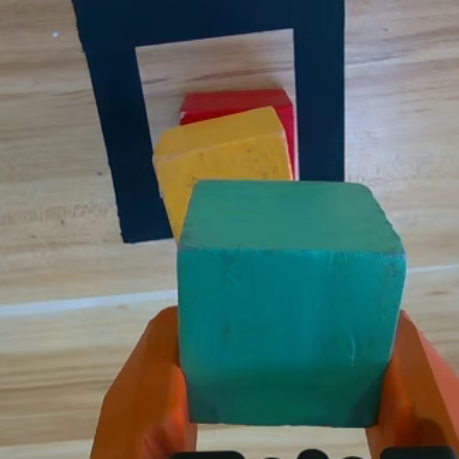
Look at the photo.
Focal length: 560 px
A time-of-flight sensor at the camera times light round trips. Which gives the longer round trip: the green cube @ (288, 302) or the rectangular block @ (226, 148)? The rectangular block.
Treating the picture as a map oriented with south at the top, which is further south: the rectangular block @ (226, 148) or the green cube @ (288, 302)? The rectangular block.
